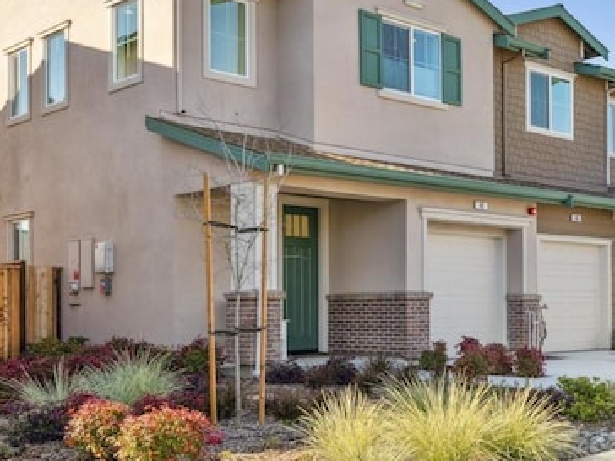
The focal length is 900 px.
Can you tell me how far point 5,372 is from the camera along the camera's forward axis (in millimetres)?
11235

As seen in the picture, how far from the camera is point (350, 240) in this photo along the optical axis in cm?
1565

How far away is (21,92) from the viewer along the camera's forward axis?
18.3 metres

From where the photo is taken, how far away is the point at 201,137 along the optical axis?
1299 centimetres

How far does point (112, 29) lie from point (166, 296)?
505cm

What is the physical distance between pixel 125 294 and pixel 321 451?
8.35 metres

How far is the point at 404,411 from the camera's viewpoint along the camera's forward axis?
317 inches

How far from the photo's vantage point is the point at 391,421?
778cm

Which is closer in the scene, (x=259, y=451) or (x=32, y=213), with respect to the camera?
(x=259, y=451)

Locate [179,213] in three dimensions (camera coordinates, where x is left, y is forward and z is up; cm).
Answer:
(193, 1382, 26)

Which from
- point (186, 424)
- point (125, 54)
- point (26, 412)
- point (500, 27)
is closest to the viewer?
point (186, 424)

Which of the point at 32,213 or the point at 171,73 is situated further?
the point at 32,213

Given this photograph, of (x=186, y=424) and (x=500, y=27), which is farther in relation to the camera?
(x=500, y=27)

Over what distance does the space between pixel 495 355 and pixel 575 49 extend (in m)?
10.3

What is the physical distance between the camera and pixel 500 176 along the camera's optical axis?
18.6 meters

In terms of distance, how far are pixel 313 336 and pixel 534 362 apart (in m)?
4.34

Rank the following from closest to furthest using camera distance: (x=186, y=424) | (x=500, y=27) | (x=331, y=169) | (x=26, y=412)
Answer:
1. (x=186, y=424)
2. (x=26, y=412)
3. (x=331, y=169)
4. (x=500, y=27)

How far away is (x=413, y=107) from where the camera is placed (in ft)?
54.8

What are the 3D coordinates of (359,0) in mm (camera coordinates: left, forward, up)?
(-915, 15907, 4065)

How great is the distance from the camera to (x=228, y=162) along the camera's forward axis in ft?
38.7

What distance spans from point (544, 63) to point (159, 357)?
38.6ft

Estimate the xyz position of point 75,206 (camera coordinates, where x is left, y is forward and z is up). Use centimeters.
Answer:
(412, 1628, 42)

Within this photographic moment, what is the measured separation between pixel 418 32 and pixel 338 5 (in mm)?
2092
